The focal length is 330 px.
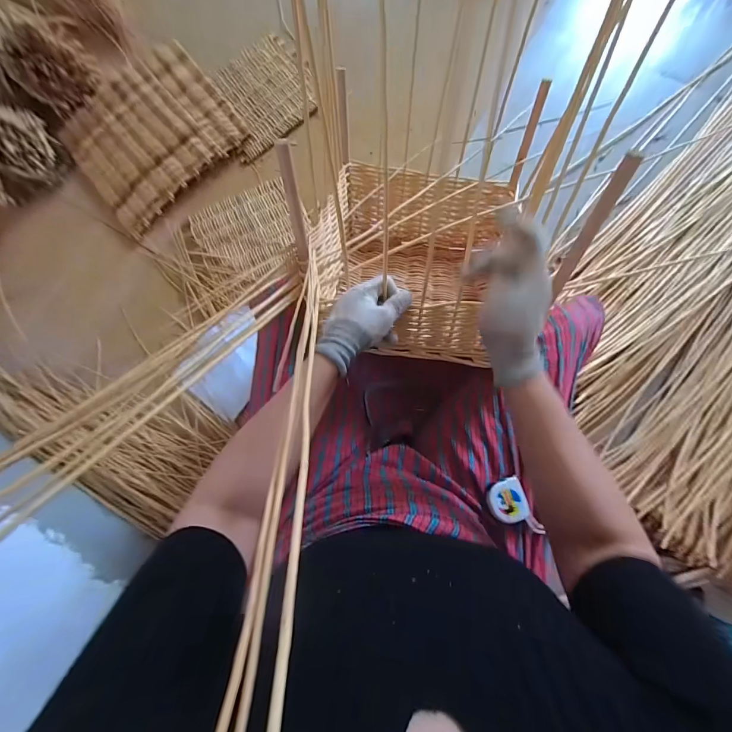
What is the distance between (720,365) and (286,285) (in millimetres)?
947

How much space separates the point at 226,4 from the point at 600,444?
5.975 feet

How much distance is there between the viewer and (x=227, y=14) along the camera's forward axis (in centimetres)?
118.6

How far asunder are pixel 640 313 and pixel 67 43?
1.677 meters

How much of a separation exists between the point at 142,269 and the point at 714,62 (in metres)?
1.688

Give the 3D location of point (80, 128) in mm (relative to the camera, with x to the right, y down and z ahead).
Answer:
(-857, -713, 1006)

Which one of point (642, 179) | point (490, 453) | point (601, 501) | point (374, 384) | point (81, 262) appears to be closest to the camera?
point (601, 501)

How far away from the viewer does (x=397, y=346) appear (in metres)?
0.535

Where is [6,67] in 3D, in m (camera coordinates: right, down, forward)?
(-0.914, -0.759, 0.851)

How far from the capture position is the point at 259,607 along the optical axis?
0.161 metres

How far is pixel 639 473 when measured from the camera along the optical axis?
733 mm

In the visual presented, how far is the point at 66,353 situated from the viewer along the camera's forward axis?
37.92 inches

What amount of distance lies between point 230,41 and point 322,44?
1.411 ft

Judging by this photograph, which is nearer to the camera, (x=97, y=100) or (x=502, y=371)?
(x=502, y=371)

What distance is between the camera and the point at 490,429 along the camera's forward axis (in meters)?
0.497

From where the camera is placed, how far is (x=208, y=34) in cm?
120.4

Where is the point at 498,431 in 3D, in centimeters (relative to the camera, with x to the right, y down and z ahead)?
(19.6, 9.6, 49.4)

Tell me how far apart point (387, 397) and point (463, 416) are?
17.1 cm

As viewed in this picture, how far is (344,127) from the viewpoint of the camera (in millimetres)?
590

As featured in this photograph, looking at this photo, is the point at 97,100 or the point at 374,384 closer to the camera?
the point at 374,384

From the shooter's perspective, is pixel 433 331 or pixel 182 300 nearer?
pixel 433 331

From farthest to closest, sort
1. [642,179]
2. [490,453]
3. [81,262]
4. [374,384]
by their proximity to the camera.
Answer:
[81,262], [642,179], [374,384], [490,453]

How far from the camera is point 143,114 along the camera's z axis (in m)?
0.965
